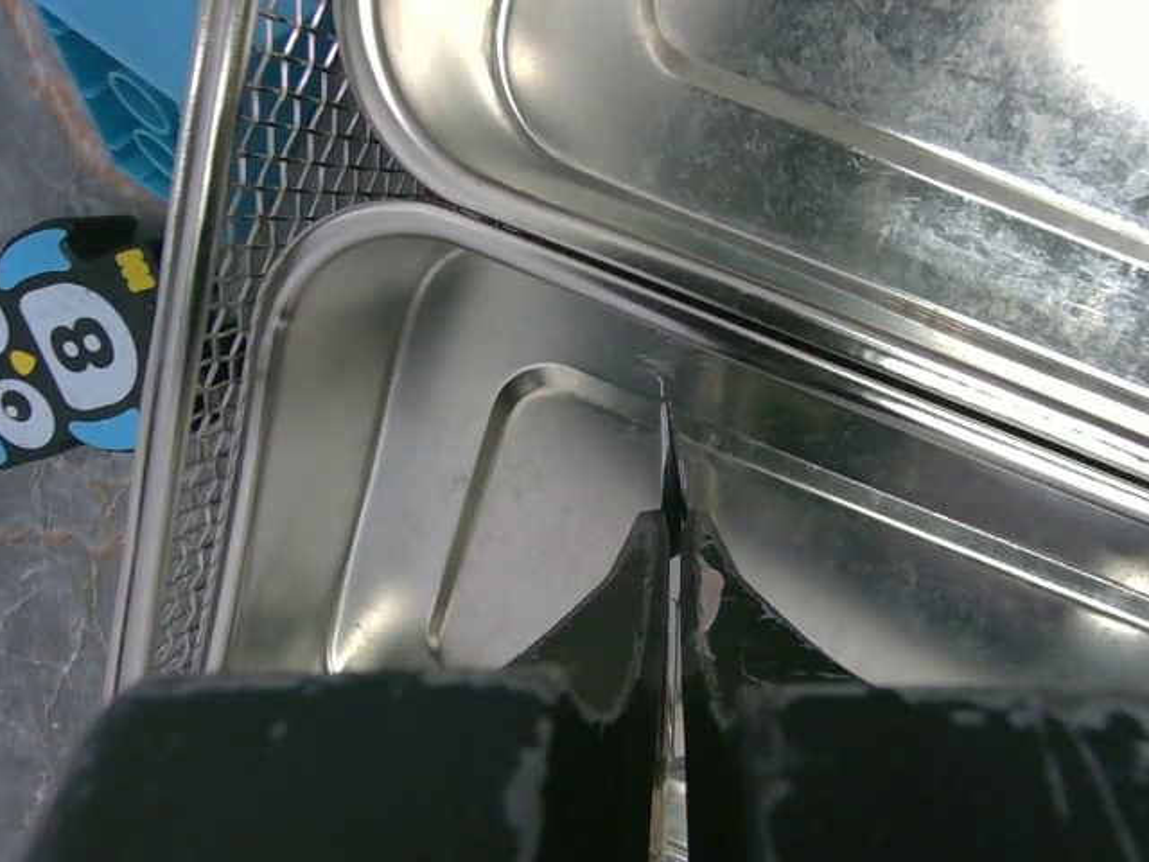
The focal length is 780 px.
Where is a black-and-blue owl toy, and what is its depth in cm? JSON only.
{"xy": [38, 318], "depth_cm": 17.6}
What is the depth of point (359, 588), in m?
0.207
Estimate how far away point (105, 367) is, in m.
0.178
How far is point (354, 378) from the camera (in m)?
0.173
